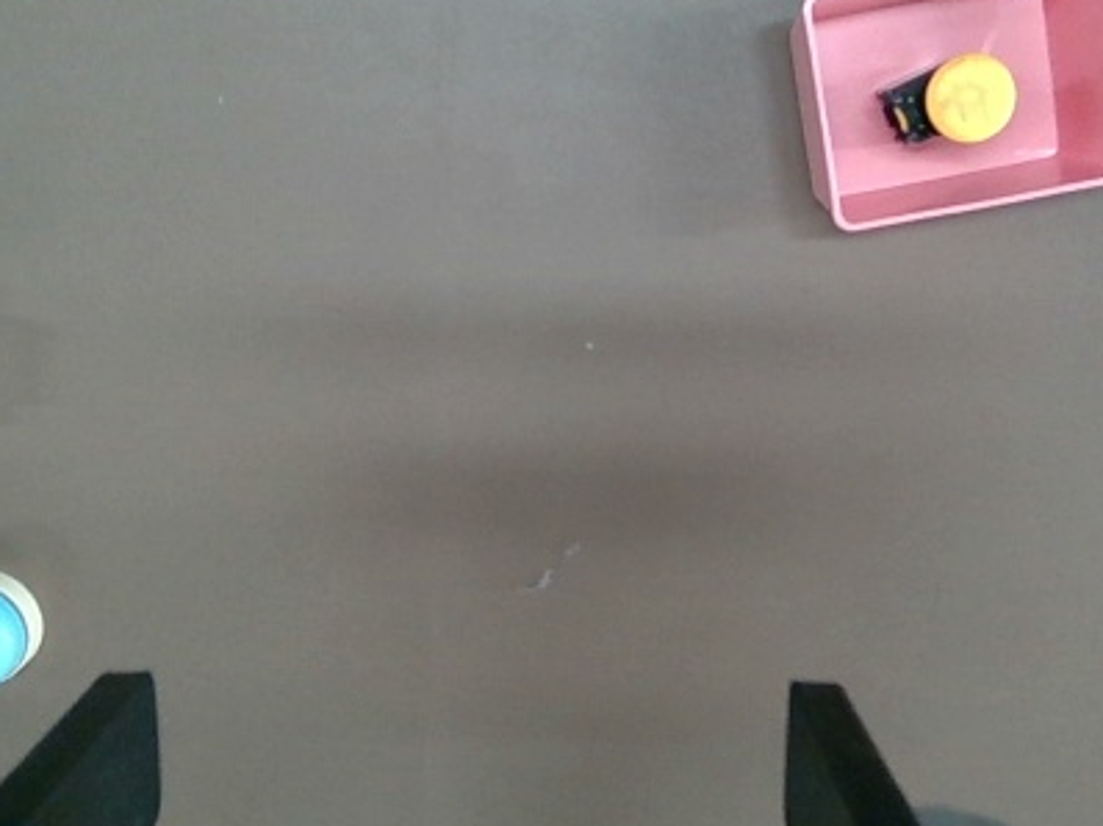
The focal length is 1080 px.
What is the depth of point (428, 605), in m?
0.598
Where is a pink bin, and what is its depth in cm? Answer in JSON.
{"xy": [1048, 9], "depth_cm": 53.3}
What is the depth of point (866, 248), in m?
0.563
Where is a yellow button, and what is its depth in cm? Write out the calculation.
Location: (974, 92)
Edges: (927, 98), (1015, 98)
Apparent size = 1015 − 927 = 88 px
Real size ≈ 3.9 cm
Distance from the camera = focal length × real size ÷ apparent size = 1080 × 3.9 ÷ 88 = 47.9 cm
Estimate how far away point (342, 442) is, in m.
0.582
